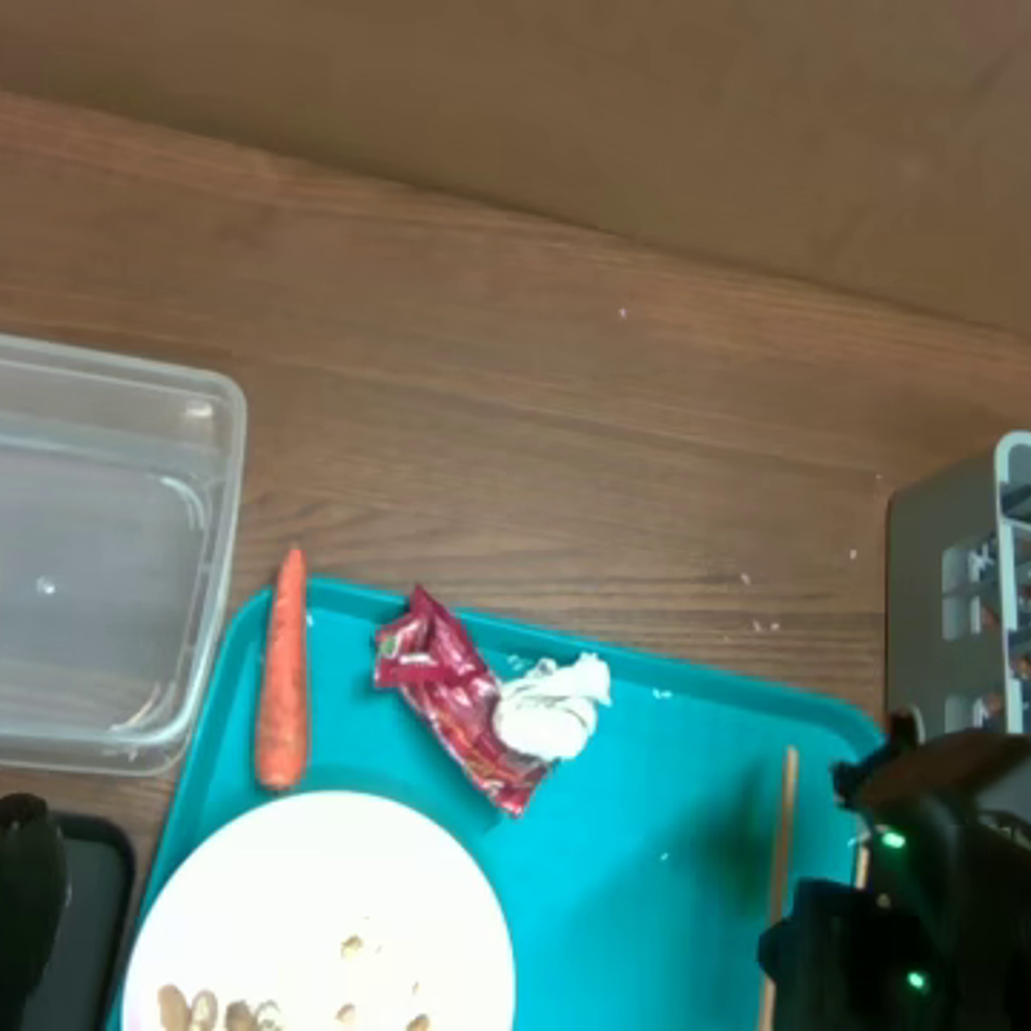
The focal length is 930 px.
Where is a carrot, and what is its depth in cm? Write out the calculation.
Position in the image: (282, 743)
Endpoints: (282, 565), (282, 789)
Apparent span = 789 - 565 = 224 px
Physical span ≈ 11.8 cm
Depth = focal length · physical span / apparent span = 930 · 11.8 / 224 = 49.0 cm
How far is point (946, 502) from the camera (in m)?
0.605
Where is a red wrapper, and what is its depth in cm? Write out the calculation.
Position in the image: (433, 668)
Endpoints: (388, 624), (542, 778)
Apparent span = √((542 - 388)² + (778 - 624)²) = 218 px
Physical span ≈ 12.0 cm
Depth = focal length · physical span / apparent span = 930 · 12.0 / 218 = 51.2 cm
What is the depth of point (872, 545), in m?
0.649
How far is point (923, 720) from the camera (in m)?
0.572
